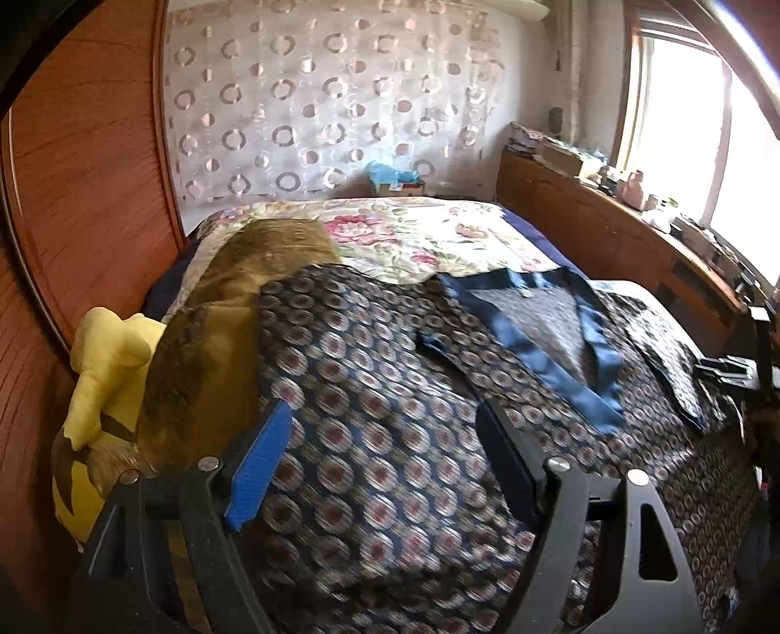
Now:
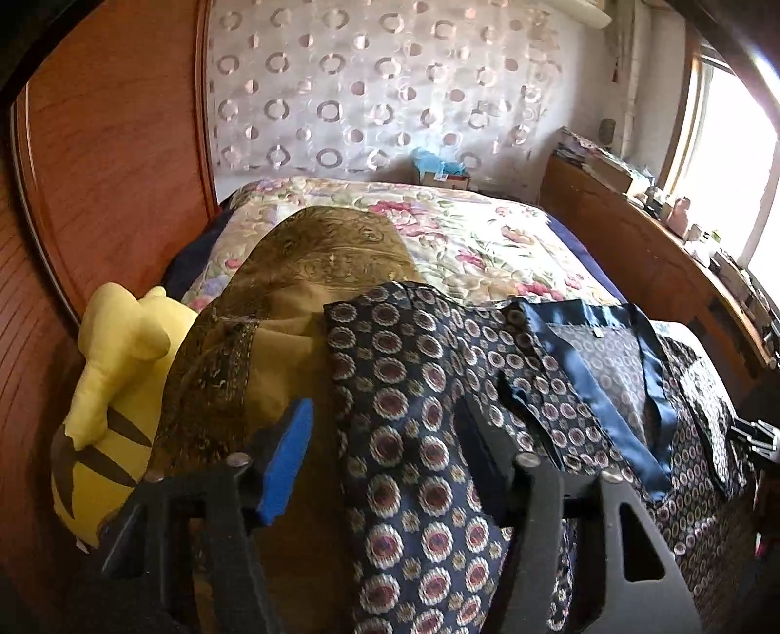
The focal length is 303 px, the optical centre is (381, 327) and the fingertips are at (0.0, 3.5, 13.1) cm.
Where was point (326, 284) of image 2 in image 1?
[264, 274]
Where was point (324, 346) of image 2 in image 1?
[257, 311]
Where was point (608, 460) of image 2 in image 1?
[540, 397]
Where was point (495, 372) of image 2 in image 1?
[411, 329]
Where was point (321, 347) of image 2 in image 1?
[255, 312]
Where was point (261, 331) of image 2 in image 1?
[214, 308]
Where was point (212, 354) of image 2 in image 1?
[180, 331]
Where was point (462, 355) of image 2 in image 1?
[373, 313]
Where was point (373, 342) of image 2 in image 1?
[291, 302]
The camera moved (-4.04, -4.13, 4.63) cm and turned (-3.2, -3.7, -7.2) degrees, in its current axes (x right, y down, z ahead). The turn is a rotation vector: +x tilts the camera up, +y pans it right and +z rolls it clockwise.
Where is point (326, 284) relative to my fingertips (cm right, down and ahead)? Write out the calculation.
Match in image 1: (264, 274)
Lens distortion: too large to triangulate
Estimated depth ~ 19.2 cm
Right of the camera = (x - centre x) * depth / focal length = (326 - 381) * 19.2 / 303 = -3.5 cm
Down from the camera = (y - centre y) * depth / focal length = (284 - 327) * 19.2 / 303 = -2.7 cm
Offset = (right, down, depth) - fingertips = (-3.5, -2.7, 19.2) - (0.0, 3.5, 13.1) = (-3.5, -6.2, 6.1) cm
Between the fingers? no
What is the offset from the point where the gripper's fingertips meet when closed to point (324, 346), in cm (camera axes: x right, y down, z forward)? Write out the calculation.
Match in image 1: (257, 311)
Lens distortion: small
Corrected for the turn = (257, 311) rotated by (3.2, 3.7, 7.2) degrees = (283, 281)
Parallax in y = 281 - 346 = -65 px
Pixels from centre = 281 - 327 = -46 px
Depth = (focal length * move down - pixels from centre * move ahead) / parallax = (303 * (-4.13) - (-46) * 4.63) / (-65) = (-1251.39 - (-212.98)) / (-65) = -1038.41 / (-65) = 16.0 cm
Right of the camera = (x - centre x) * depth / focal length = (324 - 381) * 16.0 / 303 = -3.0 cm
Down from the camera = (y - centre y) * depth / focal length = (346 - 327) * 16.0 / 303 = 1.0 cm
Offset = (right, down, depth) - fingertips = (-3.0, 1.0, 16.0) - (0.0, 3.5, 13.1) = (-3.0, -2.5, 2.9) cm
Between the fingers? no
